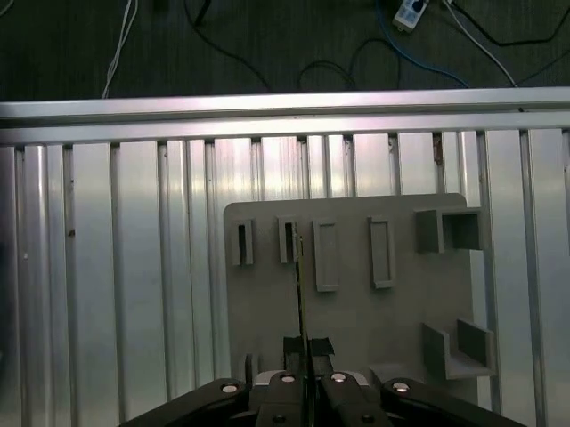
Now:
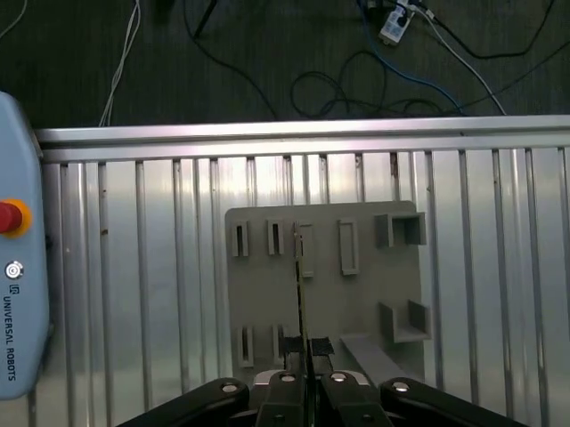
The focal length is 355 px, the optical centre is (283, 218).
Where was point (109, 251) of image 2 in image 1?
[76, 257]
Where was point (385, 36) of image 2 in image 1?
[399, 22]
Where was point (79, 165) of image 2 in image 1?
[39, 148]
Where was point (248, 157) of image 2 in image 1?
[252, 138]
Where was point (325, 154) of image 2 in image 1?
[350, 134]
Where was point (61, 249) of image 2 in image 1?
[15, 255]
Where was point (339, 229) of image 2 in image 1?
[370, 229]
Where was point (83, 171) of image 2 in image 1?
[44, 156]
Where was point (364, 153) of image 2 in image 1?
[400, 133]
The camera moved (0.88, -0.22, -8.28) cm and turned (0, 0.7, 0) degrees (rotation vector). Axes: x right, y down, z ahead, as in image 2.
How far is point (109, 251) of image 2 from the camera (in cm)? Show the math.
Match in image 1: (76, 257)
Lens distortion: small
Corrected for the turn = (76, 257) rotated by (0, -0.7, 0) degrees = (70, 257)
Shift in x = 70 − 109 = -39 px
Pixels from centre = 70 − 283 = -213 px
Depth = (focal length × move right − pixels from centre × move ahead) / shift = (355 × 0.88 − (-213) × (-8.28)) / (-39) = (312.4 − 1763.64) / (-39) = -1451.24 / (-39) = 37.2 cm
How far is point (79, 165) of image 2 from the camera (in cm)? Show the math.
Match in image 1: (39, 148)
Lens distortion: small
Corrected for the turn = (39, 148) rotated by (0, -0.7, 0) degrees = (33, 147)
Shift in x = 33 − 79 = -46 px
Pixels from centre = 33 − 283 = -250 px
Depth = (focal length × move right − pixels from centre × move ahead) / shift = (355 × 0.88 − (-250) × (-8.28)) / (-46) = (312.4 − 2070) / (-46) = -1757.6 / (-46) = 38.2 cm
